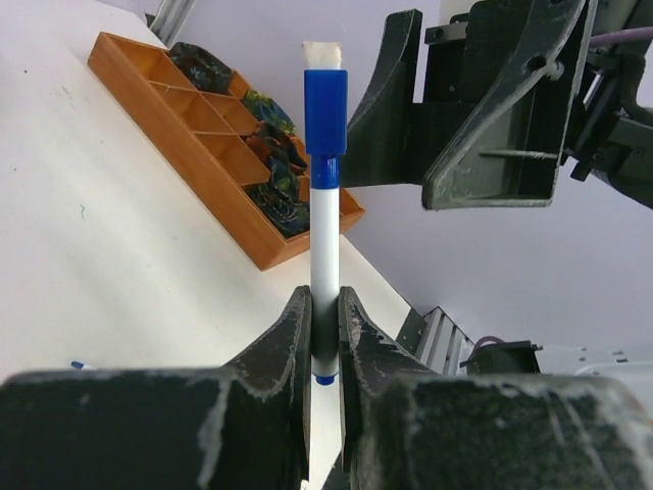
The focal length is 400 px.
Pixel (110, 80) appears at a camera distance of 48 cm.
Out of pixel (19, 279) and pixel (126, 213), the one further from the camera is pixel (126, 213).
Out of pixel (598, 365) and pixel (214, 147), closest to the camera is pixel (598, 365).
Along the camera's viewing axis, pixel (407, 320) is 62 cm out.
